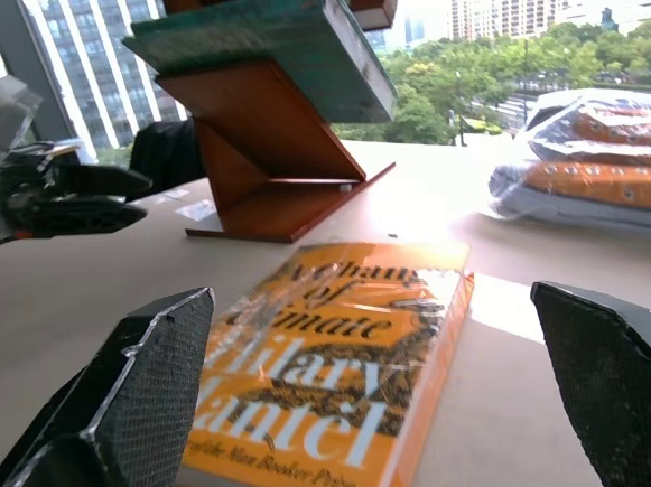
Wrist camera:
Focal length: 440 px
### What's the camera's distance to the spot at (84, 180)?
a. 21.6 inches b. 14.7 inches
b.

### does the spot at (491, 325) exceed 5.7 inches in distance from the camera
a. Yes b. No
a.

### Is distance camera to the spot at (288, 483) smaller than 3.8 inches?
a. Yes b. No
b.

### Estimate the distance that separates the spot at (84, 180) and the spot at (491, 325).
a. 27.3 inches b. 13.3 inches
b.

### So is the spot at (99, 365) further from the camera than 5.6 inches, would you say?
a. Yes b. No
b.

